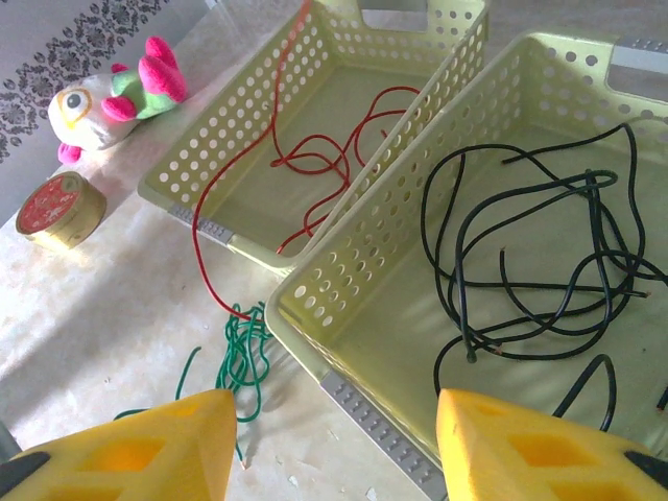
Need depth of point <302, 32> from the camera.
0.450 m from the camera.

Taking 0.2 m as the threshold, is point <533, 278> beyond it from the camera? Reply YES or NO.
YES

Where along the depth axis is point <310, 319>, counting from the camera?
It's roughly 0.286 m from the lens.

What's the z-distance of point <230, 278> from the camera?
Somewhere near 0.387 m.

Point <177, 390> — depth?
0.339 m, roughly.

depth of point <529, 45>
Maybe 0.306 m.

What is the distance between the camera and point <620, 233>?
Close to 0.282 m.

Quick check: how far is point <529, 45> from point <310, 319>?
Somewhere around 0.261 m.

